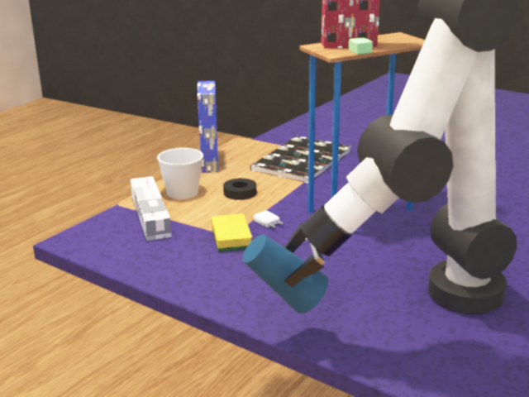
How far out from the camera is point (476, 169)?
101.5 cm

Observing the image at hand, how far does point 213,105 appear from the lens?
153.7cm

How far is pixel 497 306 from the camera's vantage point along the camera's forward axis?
1100mm

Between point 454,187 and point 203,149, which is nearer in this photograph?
point 454,187

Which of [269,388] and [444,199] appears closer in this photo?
[444,199]

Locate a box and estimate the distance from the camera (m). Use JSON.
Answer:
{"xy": [150, 208], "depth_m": 1.346}

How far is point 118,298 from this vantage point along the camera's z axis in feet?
9.339

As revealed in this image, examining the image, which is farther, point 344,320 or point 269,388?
point 269,388

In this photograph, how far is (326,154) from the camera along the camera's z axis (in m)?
1.655

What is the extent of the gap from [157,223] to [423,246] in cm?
46.8

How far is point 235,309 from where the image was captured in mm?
1116

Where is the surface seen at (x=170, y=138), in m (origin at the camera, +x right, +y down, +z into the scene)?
(-0.564, -0.360, 4.454)

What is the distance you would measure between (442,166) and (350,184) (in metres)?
0.117

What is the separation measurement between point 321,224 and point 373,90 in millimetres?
1249

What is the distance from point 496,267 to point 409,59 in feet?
9.243

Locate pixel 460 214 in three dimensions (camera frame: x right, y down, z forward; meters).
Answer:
(0.280, 0.023, 1.055)

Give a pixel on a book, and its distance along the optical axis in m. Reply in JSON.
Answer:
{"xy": [296, 160], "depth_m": 1.626}

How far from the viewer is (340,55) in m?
1.218

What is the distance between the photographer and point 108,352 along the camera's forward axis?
253.3 cm
